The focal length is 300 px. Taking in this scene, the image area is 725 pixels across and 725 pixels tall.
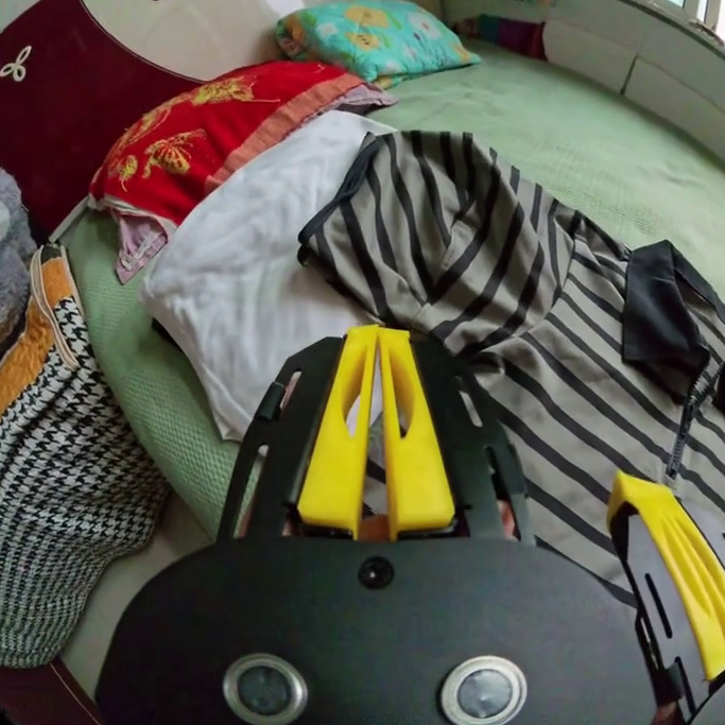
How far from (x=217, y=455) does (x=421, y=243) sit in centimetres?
36.7

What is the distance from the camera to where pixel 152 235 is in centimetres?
47.8

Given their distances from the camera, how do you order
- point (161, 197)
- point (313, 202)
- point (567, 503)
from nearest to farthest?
point (567, 503) → point (313, 202) → point (161, 197)

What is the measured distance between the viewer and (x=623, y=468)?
25.4cm

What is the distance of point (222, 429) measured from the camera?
0.343 m

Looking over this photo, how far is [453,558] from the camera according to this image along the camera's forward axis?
0.050 metres

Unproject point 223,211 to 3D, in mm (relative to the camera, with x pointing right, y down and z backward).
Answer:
(-187, -196, -340)

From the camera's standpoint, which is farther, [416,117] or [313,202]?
[416,117]

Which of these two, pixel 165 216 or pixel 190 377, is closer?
pixel 190 377

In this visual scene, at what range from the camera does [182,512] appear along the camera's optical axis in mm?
888

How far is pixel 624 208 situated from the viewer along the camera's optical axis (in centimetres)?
38.8

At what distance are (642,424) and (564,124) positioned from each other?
2.697 ft

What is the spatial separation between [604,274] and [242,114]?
2.536 ft

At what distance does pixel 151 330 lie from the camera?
0.417m

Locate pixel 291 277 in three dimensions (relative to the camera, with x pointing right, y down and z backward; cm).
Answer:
(-8.3, -9.7, -33.1)

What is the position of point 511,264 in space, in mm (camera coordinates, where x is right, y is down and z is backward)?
(185, -122, -331)

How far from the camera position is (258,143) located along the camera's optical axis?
528 millimetres

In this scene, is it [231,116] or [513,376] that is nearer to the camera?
[513,376]

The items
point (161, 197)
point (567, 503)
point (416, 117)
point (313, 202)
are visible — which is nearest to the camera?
point (567, 503)

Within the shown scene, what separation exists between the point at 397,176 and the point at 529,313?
0.244 m

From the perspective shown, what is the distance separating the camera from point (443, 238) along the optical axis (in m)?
0.320

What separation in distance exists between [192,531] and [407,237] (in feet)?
3.709

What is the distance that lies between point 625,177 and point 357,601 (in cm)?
85.7
